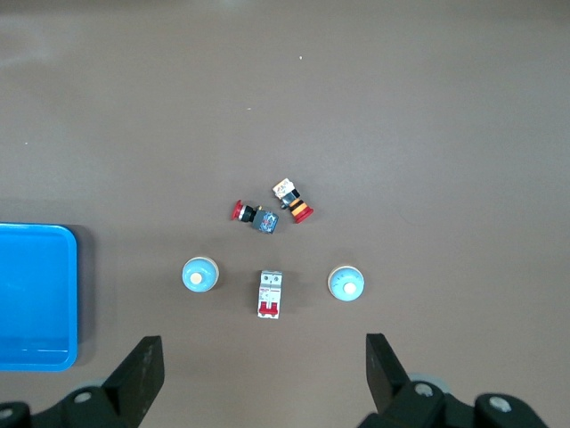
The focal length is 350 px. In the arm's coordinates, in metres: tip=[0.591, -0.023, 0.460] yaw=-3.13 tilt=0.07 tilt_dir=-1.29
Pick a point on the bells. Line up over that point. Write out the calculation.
Bells: pixel (200, 275)
Where the gripper would land: (283, 236)
Gap right in the image: about -0.141 m
Gap up in the image: about -0.061 m
Image right, in the arm's axes = (cos(yaw), sin(yaw)) = (cos(-3.13), sin(-3.13)) = (-1.000, -0.012)
Image up, in the arm's axes = (-sin(yaw), cos(yaw)) = (0.012, -1.000)
Move = gap right * image right + gap up * image up = -0.141 * (-1.000, -0.012) + (-0.061) * (0.012, -1.000) = (0.140, 0.063) m
Goal = tip + move = (0.591, -0.023) + (0.140, 0.063) = (0.731, 0.040) m
Distance to move = sqrt(0.140^2 + 0.063^2) = 0.154 m
Lined up before moving (within 0.02 m)? 0.154 >= 0.02, so no
